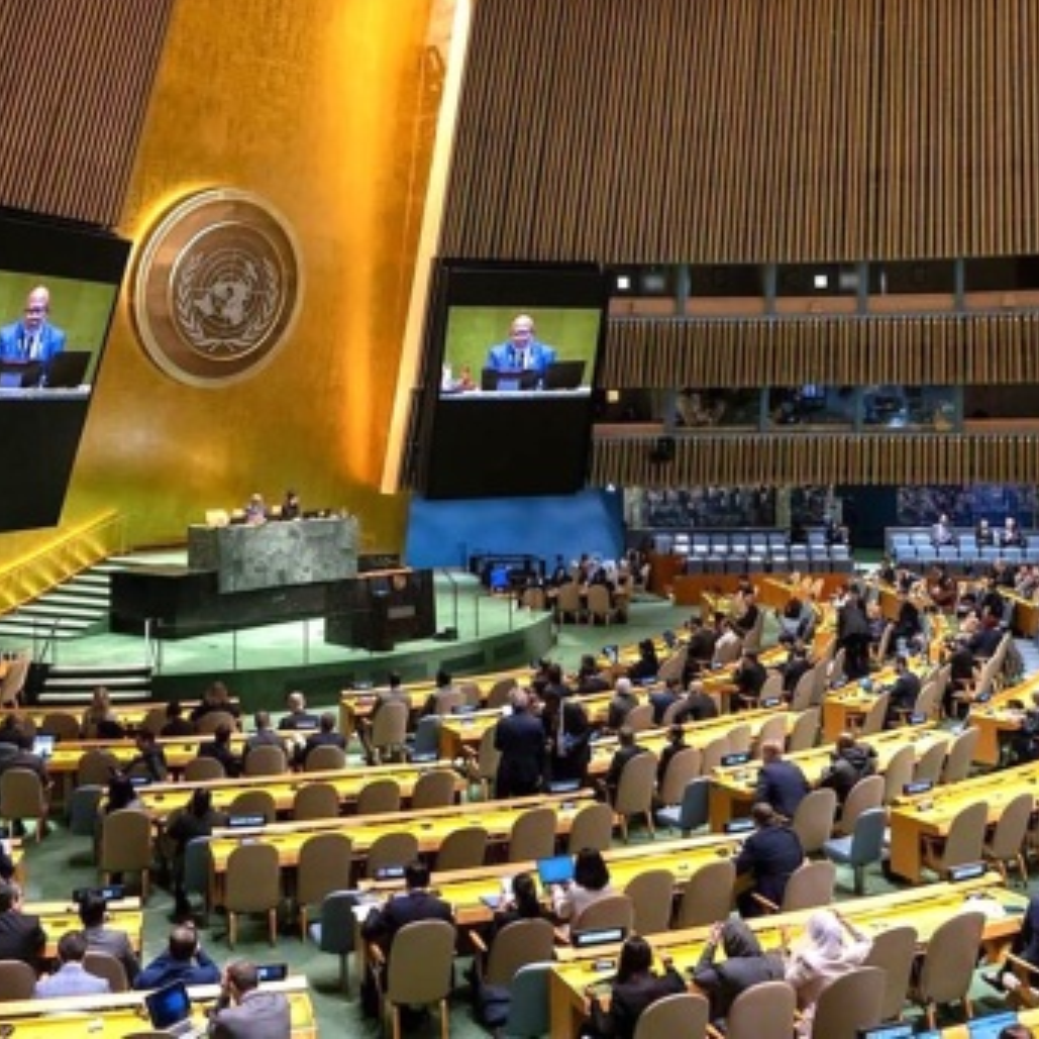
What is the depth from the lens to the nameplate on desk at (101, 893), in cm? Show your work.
Edges: (72, 896), (123, 890)
Real span across the line of sight ≈ 29.3 cm
Apparent span = √((123 - 72)² + (896 - 890)²) = 51 px
Focal length ≈ 1330 px
Distance from the camera = focal length × real span / apparent span = 1330 × 29.3 / 51 = 764.1 cm
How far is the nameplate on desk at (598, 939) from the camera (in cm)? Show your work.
Edges: (572, 940), (624, 935)
Real span across the line of sight ≈ 28.5 cm
Apparent span = √((624 - 572)² + (940 - 935)²) = 52 px
Distance from the camera = focal length × real span / apparent span = 1330 × 28.5 / 52 = 728.9 cm
